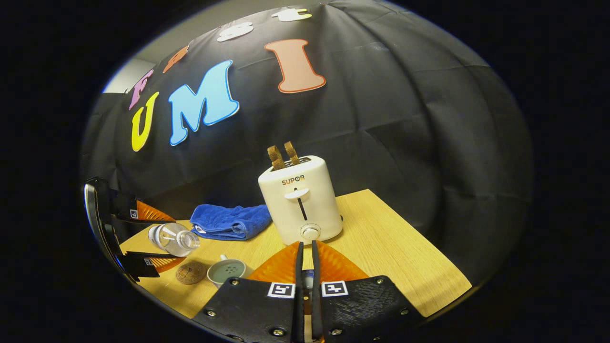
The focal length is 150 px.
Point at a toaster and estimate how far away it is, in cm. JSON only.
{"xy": [295, 186], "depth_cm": 22.8}
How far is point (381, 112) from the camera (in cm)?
39.0
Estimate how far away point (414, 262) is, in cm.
13.3
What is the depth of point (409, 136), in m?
0.35
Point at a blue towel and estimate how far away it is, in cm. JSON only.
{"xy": [221, 223], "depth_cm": 37.9}
